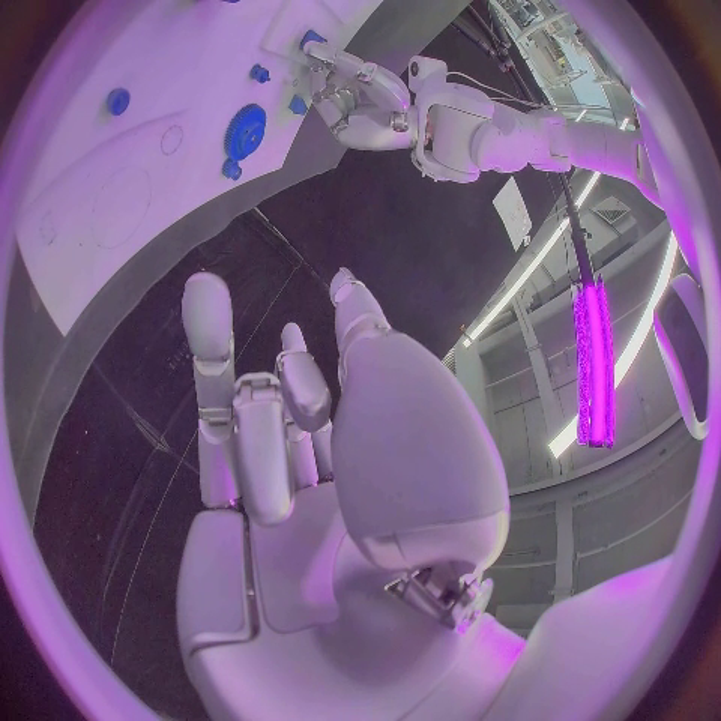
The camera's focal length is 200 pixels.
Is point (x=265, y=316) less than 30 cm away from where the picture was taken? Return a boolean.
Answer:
false
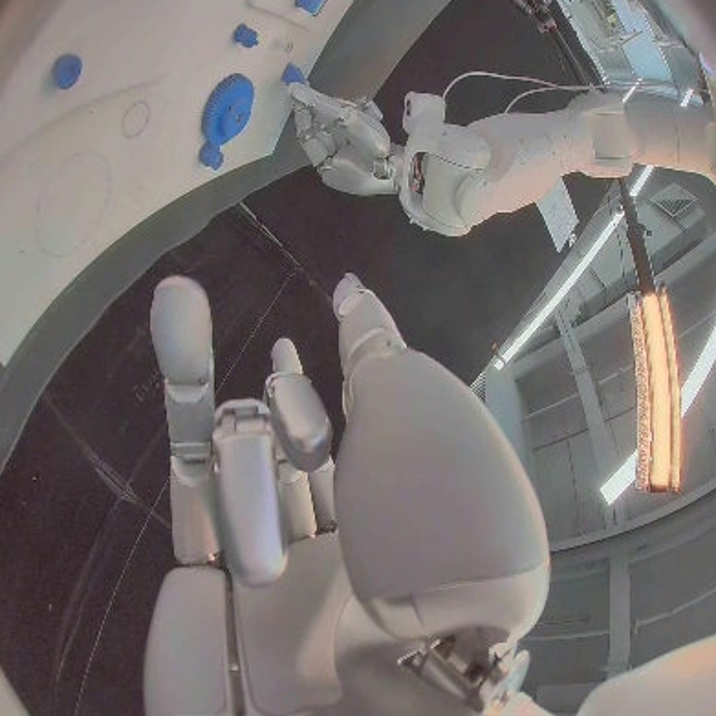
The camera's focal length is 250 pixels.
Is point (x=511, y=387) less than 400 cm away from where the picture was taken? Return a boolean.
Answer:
true
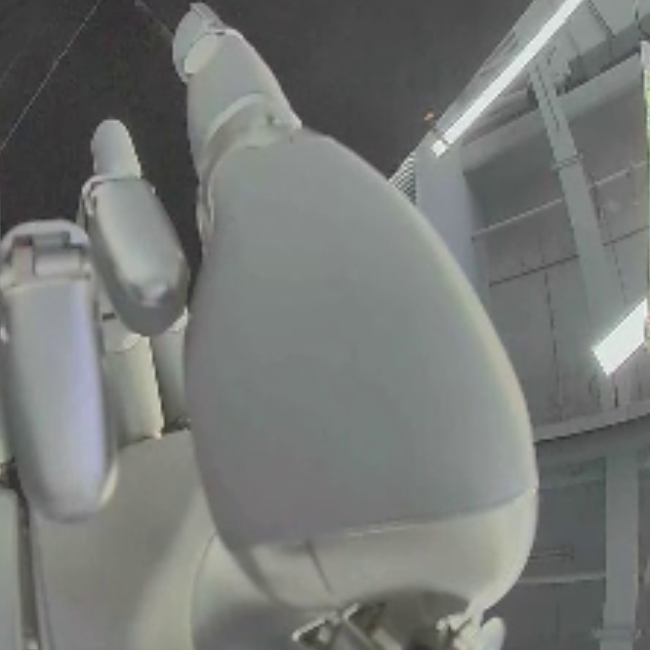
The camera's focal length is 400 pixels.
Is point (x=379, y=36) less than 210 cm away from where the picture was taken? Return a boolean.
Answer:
true
